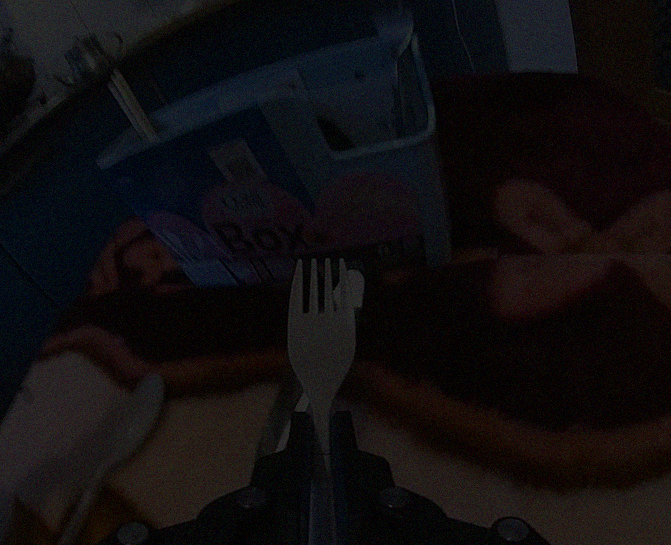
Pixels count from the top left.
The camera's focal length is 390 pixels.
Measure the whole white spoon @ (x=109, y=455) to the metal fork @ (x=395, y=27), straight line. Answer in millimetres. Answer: ~272mm.
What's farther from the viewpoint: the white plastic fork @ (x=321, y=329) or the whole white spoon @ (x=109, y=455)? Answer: The whole white spoon.
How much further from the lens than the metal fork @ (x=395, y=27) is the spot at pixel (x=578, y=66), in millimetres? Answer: ~867mm.
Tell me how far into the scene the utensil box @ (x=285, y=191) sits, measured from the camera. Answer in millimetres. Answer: ~177mm.
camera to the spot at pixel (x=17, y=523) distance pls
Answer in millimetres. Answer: ~155mm.
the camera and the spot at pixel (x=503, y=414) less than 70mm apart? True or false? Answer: False.
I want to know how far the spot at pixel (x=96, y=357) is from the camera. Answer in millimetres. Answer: ~246mm.
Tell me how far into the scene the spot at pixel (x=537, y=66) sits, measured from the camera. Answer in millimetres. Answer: ~1177mm.
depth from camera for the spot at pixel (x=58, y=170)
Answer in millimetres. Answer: ~504mm.
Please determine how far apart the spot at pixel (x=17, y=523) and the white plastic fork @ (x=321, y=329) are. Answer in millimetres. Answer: ~261mm.
